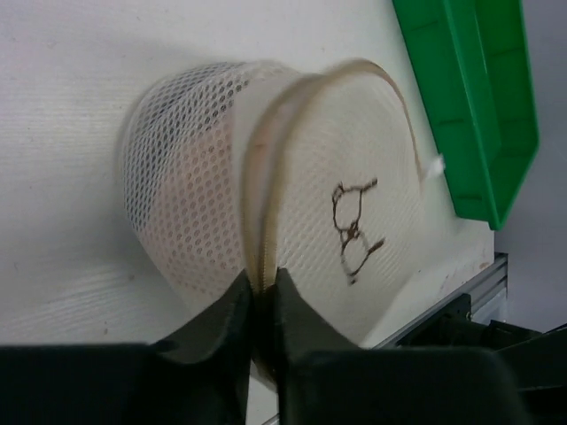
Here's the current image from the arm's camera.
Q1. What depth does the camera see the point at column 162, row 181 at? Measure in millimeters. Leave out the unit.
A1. 173

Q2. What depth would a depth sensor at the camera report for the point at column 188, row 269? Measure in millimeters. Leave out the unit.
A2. 168

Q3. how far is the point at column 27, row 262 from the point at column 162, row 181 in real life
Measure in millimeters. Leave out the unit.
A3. 93

